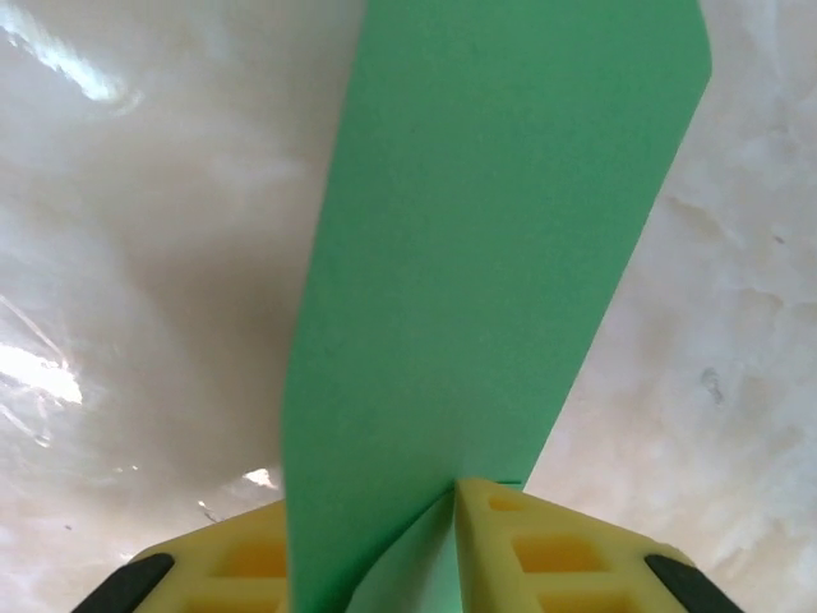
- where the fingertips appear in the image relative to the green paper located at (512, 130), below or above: below
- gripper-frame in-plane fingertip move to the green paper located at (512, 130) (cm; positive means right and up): [1.9, 6.2]
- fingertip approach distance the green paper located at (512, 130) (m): 0.033
